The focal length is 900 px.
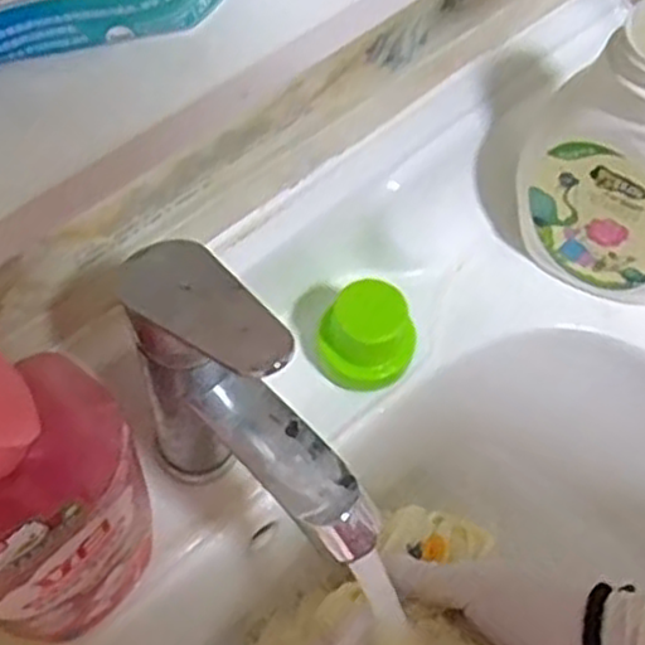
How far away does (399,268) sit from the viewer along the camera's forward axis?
59.6 centimetres

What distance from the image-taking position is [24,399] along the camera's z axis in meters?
0.26

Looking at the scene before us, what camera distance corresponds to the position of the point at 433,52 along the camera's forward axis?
53.8 centimetres

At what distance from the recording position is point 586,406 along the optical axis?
2.029ft

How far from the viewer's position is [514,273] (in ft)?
2.03

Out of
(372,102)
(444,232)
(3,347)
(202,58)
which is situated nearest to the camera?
(202,58)

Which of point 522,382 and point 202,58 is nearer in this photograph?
point 202,58

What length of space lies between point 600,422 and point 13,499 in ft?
1.37

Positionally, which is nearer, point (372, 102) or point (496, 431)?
point (372, 102)

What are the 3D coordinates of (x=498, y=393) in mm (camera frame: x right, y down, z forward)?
(120, 49, 628)

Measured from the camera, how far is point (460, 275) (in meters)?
0.61

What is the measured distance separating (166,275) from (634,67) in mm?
262

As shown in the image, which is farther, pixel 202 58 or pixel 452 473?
pixel 452 473

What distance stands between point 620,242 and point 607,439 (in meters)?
0.14

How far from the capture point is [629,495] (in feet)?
2.04

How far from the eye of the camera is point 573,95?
1.644 feet

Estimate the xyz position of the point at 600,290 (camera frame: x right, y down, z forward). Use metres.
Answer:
(0.182, -0.021, 0.606)

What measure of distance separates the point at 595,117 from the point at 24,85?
1.219ft

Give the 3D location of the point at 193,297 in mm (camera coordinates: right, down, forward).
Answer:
(-52, -10, 360)

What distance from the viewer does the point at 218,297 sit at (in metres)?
0.36

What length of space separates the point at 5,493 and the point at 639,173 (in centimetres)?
37.3

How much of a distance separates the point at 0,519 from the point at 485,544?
0.29 metres

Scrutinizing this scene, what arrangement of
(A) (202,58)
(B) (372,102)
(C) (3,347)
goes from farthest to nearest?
(B) (372,102), (C) (3,347), (A) (202,58)
